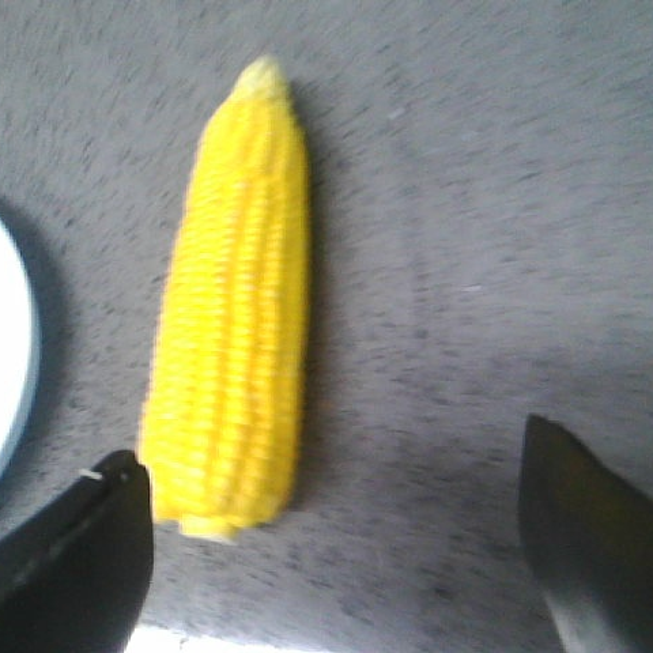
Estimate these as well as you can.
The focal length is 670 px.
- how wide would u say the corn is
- about 4.8 centimetres
